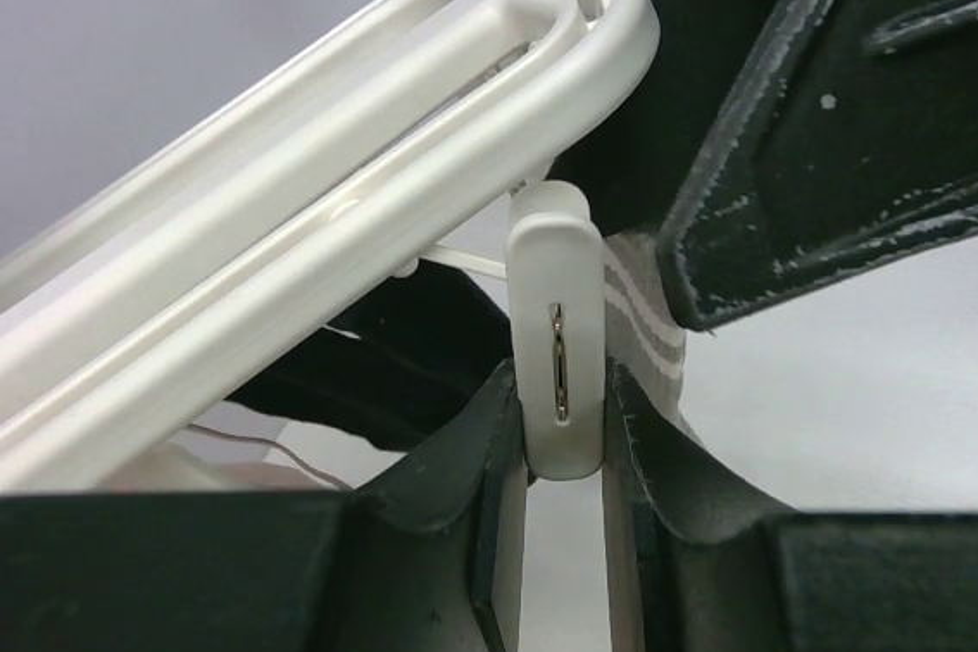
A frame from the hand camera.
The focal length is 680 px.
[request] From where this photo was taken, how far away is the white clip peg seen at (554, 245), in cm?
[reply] About 11.0 centimetres
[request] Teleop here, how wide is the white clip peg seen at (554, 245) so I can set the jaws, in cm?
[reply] About 1.6 centimetres
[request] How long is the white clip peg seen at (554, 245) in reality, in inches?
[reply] About 2.2 inches
